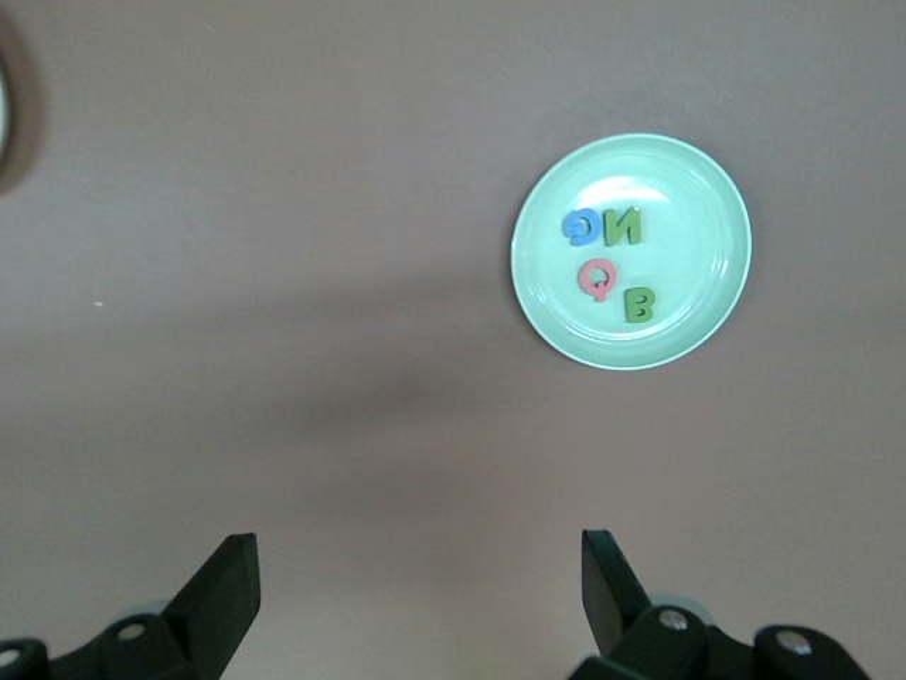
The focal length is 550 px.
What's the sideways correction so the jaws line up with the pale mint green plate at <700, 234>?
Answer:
Right: 8.7 inches
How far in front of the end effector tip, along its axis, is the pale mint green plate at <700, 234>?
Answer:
Approx. 12.4 inches
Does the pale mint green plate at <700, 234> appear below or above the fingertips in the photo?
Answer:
Above
